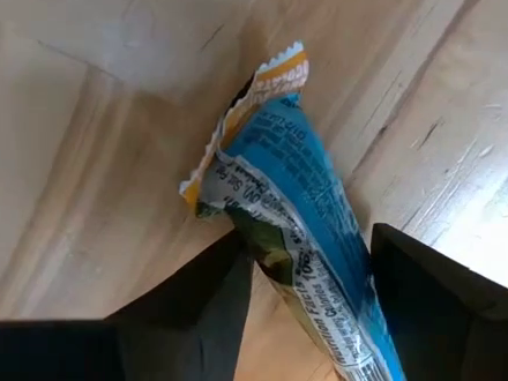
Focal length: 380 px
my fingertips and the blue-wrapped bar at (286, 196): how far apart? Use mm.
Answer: The blue-wrapped bar at (286, 196) is 35 millimeters away.
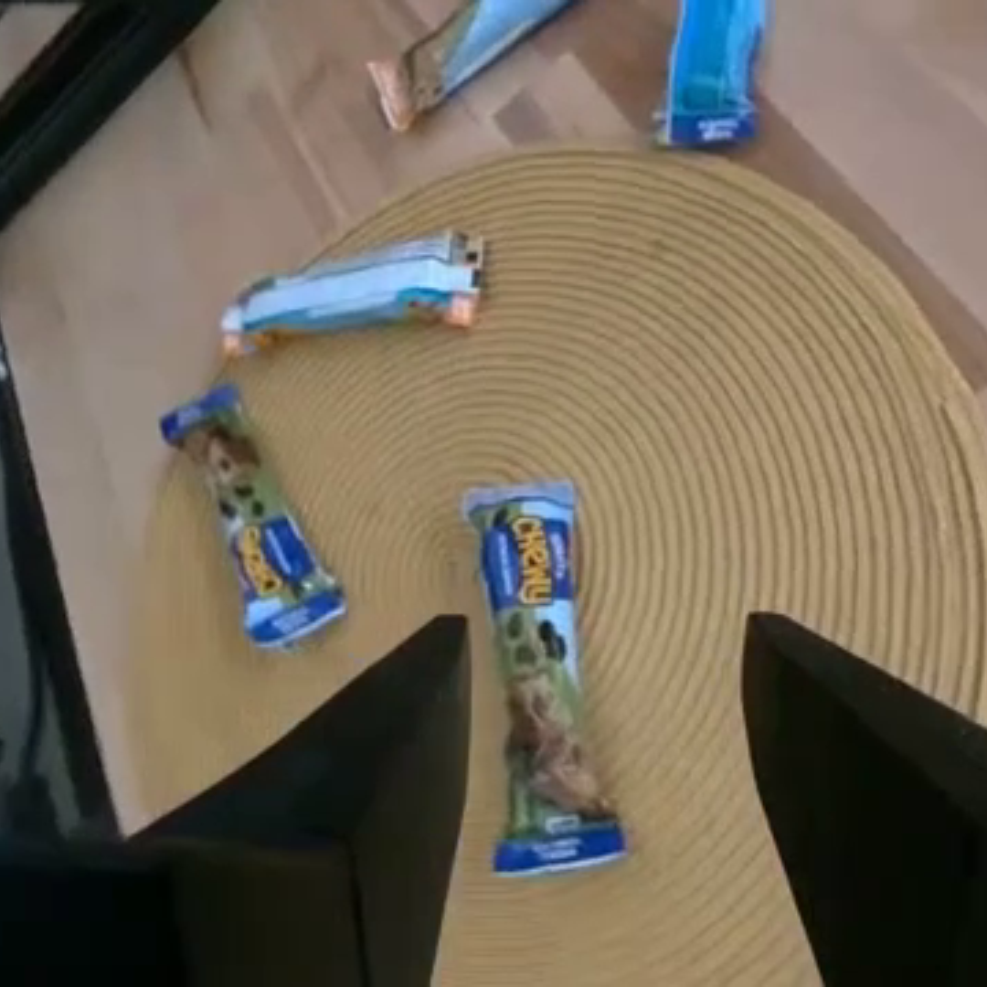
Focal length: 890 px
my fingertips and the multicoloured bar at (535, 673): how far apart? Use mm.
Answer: The multicoloured bar at (535, 673) is 193 millimeters away.
